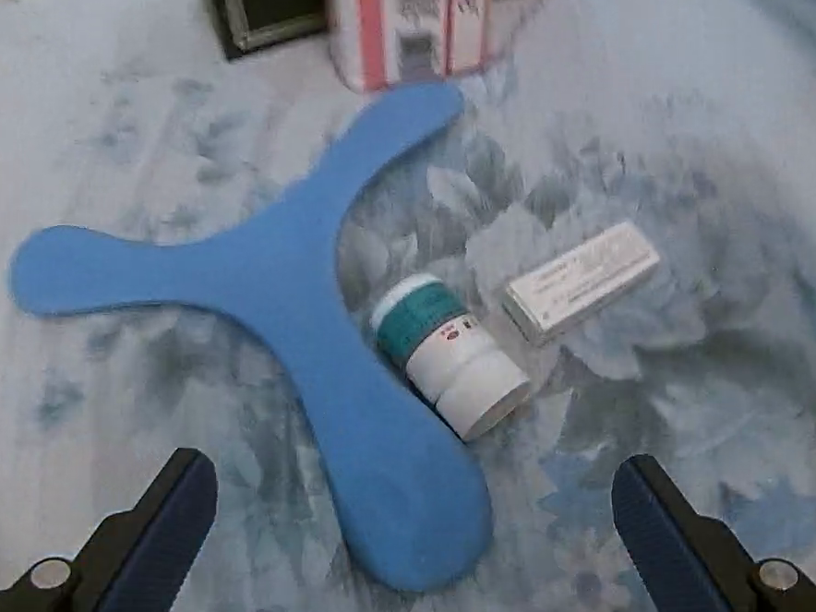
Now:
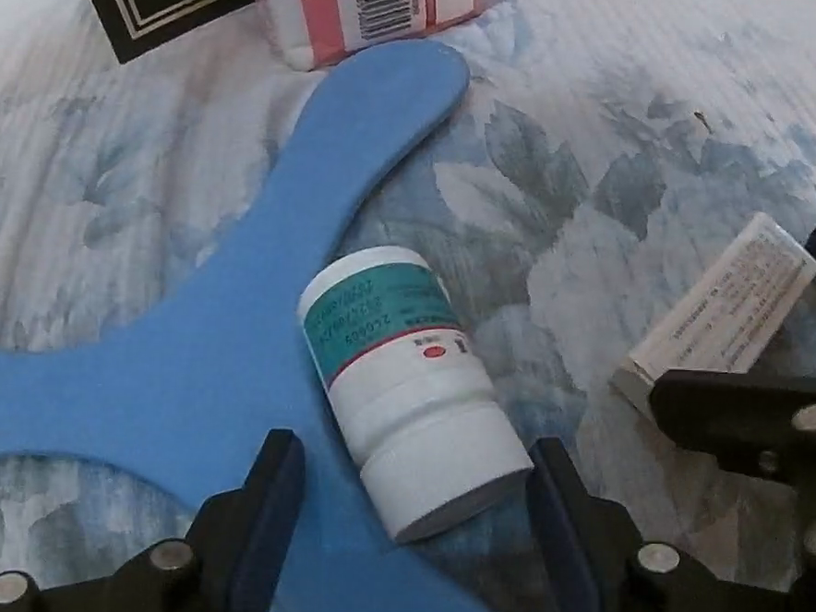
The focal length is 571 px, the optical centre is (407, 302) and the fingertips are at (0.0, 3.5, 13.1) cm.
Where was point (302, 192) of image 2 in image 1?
[343, 168]
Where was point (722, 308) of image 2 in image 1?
[576, 269]
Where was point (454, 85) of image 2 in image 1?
[450, 115]
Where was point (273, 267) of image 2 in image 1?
[321, 209]
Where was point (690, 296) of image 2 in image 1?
[558, 259]
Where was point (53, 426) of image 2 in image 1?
[170, 282]
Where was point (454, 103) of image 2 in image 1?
[447, 127]
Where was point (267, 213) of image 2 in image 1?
[319, 178]
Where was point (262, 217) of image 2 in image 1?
[316, 180]
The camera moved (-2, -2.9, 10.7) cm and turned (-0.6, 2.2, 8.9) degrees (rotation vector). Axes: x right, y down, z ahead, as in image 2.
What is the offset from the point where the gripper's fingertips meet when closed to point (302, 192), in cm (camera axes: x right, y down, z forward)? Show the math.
In image 1: (343, 168)
Lens distortion: too large to triangulate
Estimated depth ≈ 16.6 cm
Right of the camera ≈ -3.2 cm
Down from the camera ≈ -3.3 cm
From the fingertips = (right, down, depth) - fingertips = (-3.2, -3.3, 16.6) - (0.0, 3.5, 13.1) = (-3.2, -6.8, 3.5) cm
Between the fingers? no
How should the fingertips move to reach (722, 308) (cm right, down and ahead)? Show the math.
In image 1: (576, 269)
Lens distortion: too large to triangulate
Estimated depth ≈ 13.0 cm
Right of the camera ≈ 8.0 cm
Down from the camera ≈ 0.2 cm
From the fingertips = (right, down, depth) - fingertips = (8.0, 0.2, 13.0) - (0.0, 3.5, 13.1) = (8.0, -3.3, -0.1) cm
Between the fingers? no
